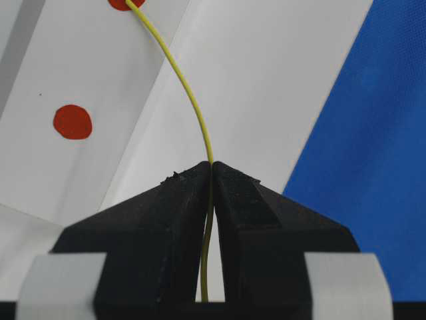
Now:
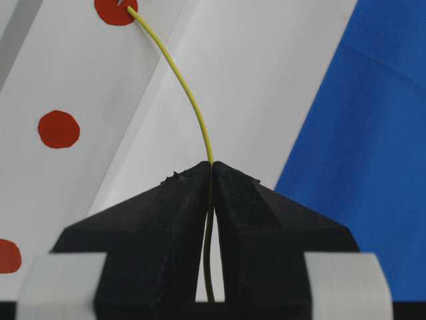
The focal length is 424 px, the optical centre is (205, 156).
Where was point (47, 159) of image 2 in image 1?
[114, 22]
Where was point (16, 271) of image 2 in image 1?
[86, 137]
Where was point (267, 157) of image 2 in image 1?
[328, 39]
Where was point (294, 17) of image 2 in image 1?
out of view
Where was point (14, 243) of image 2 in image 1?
[84, 109]
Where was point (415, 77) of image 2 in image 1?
out of view
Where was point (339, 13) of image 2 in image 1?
out of view
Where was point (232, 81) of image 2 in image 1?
out of view
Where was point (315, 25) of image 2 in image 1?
out of view
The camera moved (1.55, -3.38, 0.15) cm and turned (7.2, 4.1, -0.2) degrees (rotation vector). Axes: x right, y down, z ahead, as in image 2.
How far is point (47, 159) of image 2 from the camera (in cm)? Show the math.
Match in image 1: (114, 22)
Lens distortion: small
Without the rotation = (114, 22) rotated by (-7.2, -4.1, 0.2) degrees = (85, 76)
Disparity in y = 76 - 159 = -83 px
Pixels from centre = 76 - 156 = -80 px
Depth = (focal length * move down - pixels from centre * move ahead) / disparity = (424 * (-3.38) - (-80) * 0.15) / (-83) = (-1433.12 - (-12)) / (-83) = -1421.12 / (-83) = 17.1 cm
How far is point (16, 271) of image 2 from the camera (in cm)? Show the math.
Match in image 1: (86, 137)
Lens distortion: small
Without the rotation = (86, 137) rotated by (-7.2, -4.1, 0.2) degrees = (52, 190)
Disparity in y = 190 - 271 = -81 px
Pixels from centre = 190 - 156 = 34 px
Depth = (focal length * move down - pixels from centre * move ahead) / disparity = (424 * (-3.38) - 34 * 0.15) / (-81) = (-1433.12 - 5.1) / (-81) = -1438.22 / (-81) = 17.8 cm
